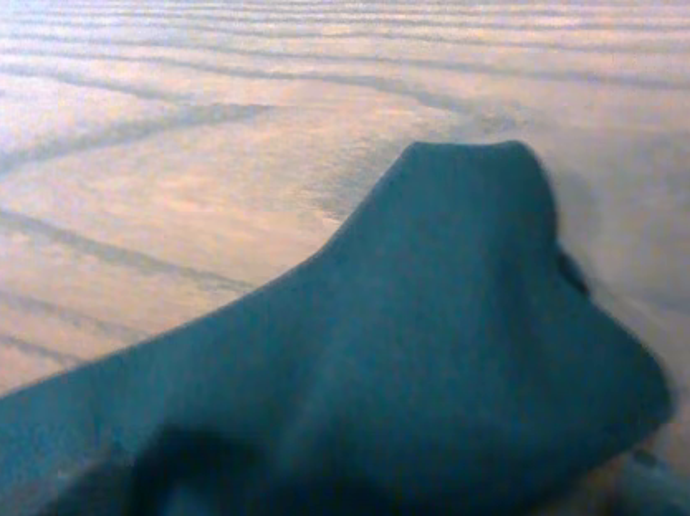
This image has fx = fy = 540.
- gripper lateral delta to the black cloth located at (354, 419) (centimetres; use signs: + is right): -0.3
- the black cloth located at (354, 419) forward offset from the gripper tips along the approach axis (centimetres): 2.0
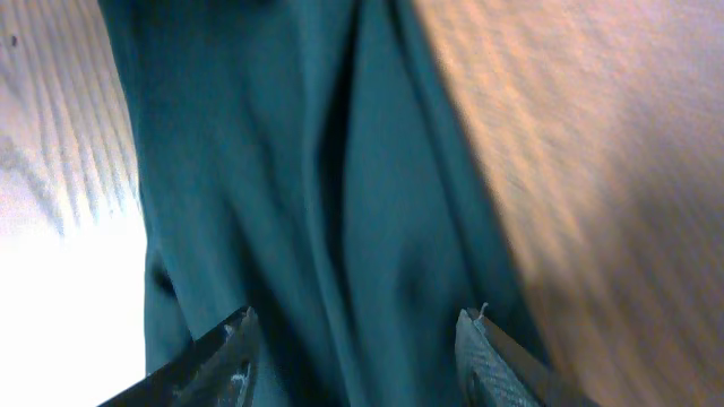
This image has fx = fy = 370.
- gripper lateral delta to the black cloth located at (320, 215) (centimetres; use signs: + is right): -1.8
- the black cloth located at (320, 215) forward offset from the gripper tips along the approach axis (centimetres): 8.2
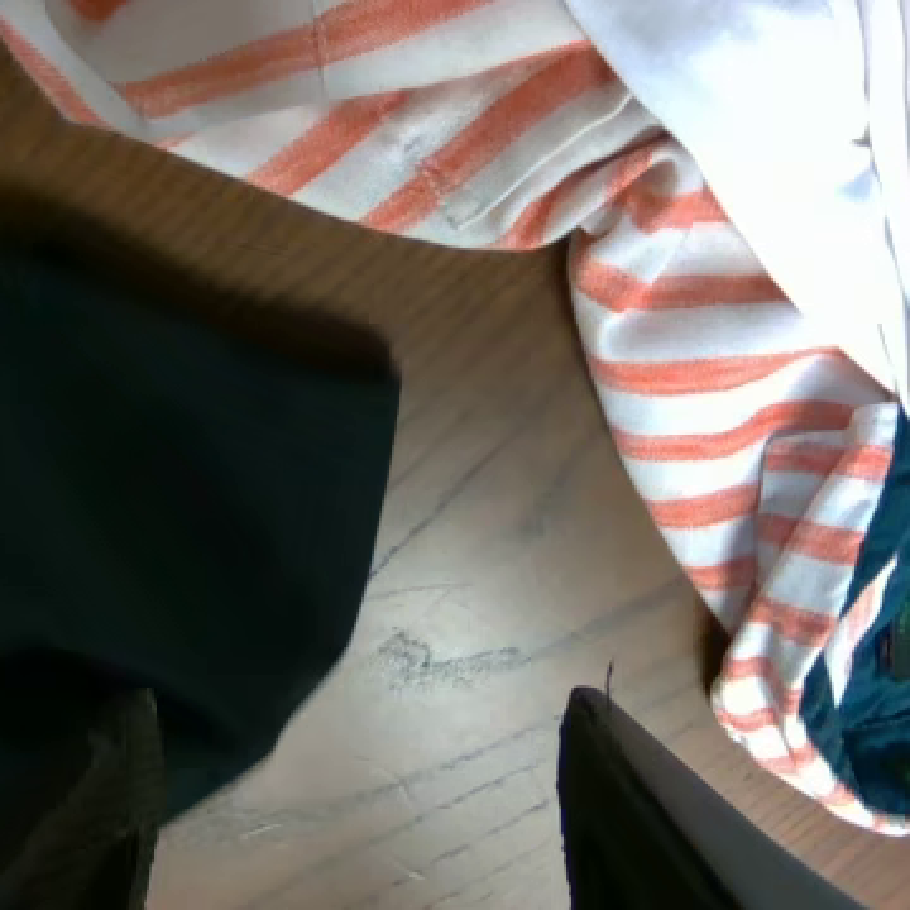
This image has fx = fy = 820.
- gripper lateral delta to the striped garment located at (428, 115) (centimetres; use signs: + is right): +1.3
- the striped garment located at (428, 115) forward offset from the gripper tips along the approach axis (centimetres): 10.8
